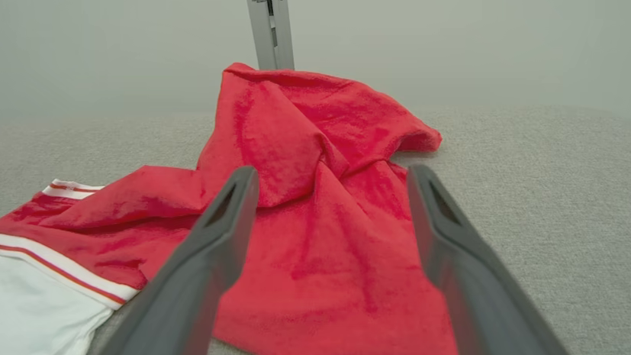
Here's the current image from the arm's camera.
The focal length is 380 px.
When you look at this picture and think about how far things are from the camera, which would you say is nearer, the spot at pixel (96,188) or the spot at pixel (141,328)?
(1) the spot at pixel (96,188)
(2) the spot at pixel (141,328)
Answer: 2
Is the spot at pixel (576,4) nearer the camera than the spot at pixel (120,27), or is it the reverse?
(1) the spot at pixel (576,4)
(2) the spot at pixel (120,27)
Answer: 1
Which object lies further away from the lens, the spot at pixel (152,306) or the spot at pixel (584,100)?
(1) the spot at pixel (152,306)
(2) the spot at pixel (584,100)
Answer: 2
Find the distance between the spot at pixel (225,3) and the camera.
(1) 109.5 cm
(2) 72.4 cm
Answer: 2
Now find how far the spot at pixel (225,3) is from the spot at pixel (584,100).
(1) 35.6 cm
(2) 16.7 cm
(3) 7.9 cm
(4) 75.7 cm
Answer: 4
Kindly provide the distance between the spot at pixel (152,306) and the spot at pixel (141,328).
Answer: 0.4 cm
